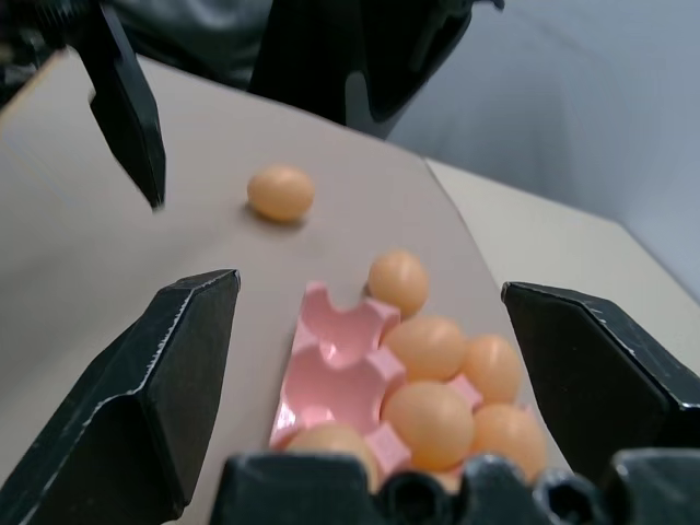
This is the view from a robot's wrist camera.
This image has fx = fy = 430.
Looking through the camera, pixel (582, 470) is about 2.9 in away.
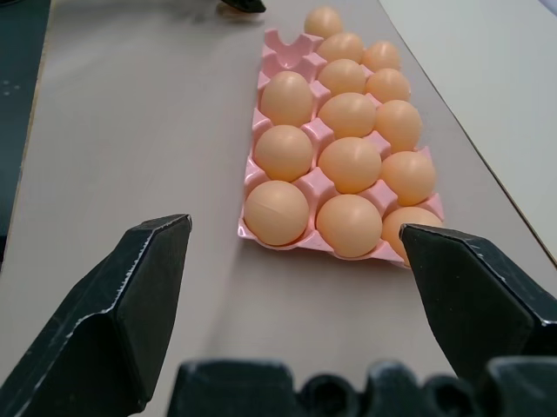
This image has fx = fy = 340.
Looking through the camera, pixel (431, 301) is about 3.5 in away.
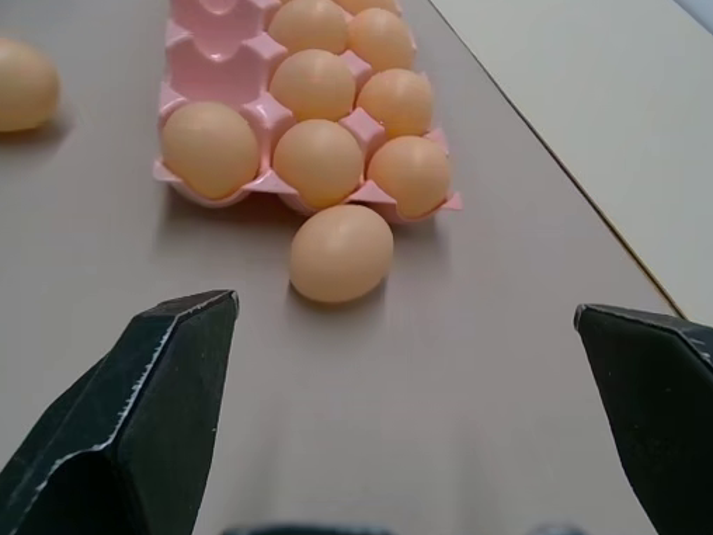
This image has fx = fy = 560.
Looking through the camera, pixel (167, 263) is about 9.1 in away.
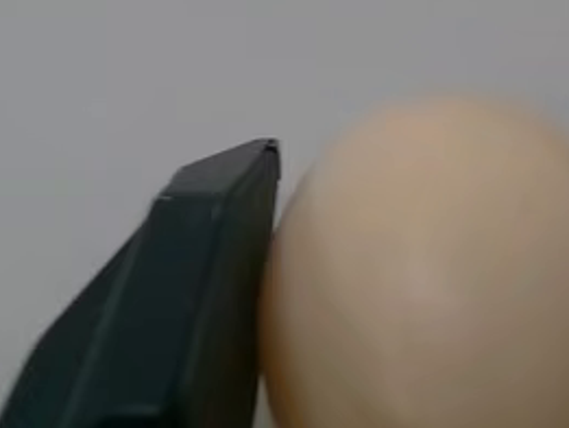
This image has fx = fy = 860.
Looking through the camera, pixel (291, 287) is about 3.2 in away.
